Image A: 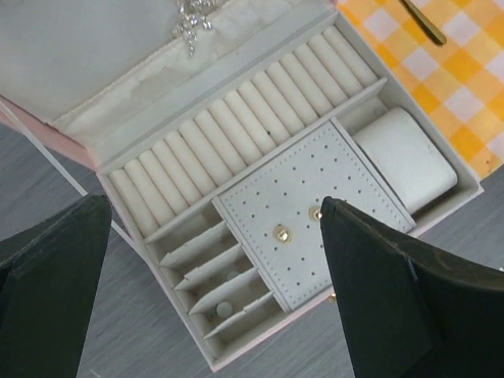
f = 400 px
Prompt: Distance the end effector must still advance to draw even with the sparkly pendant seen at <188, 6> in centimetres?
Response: approximately 14.8 cm

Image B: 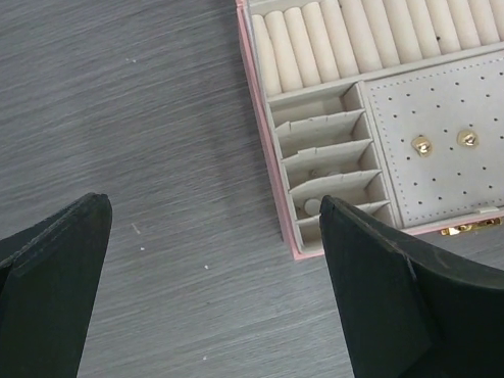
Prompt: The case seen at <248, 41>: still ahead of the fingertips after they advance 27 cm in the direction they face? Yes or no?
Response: no

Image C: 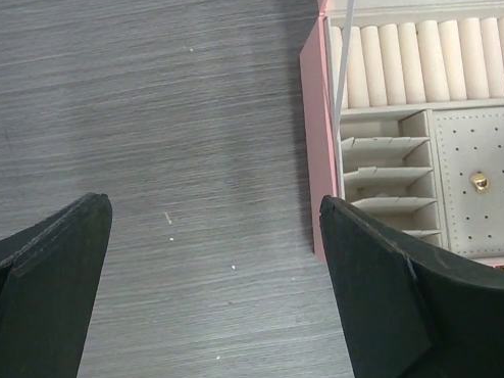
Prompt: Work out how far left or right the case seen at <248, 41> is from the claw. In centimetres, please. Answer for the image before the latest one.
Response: 2.1 cm right

